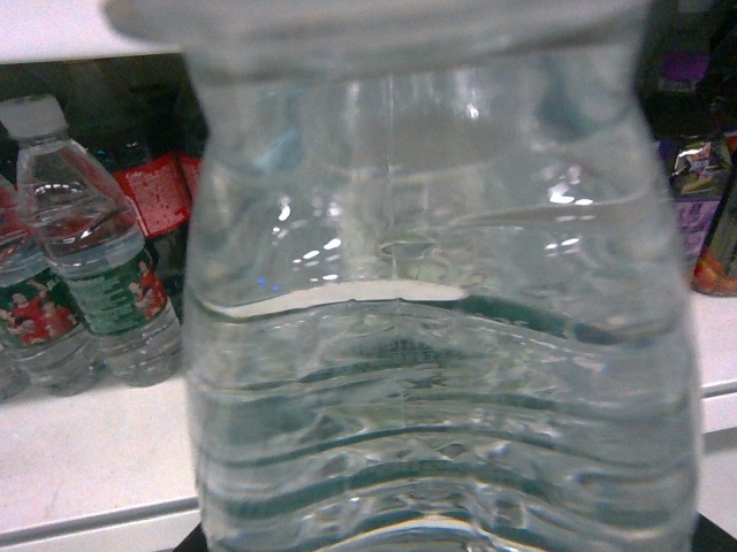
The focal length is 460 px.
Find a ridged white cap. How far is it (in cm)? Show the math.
Position in the image: (31, 115)
Endpoints: (28, 97), (36, 136)
Size in pixels = sqrt((36 - 28)^2 + (136 - 97)^2) = 40 px
Physical size ≈ 2.2 cm
Distance = focal length * physical size / size in pixels = 460 * 2.2 / 40 = 25.3 cm
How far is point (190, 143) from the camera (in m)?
0.35
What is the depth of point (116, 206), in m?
0.31
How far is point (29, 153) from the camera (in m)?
0.28
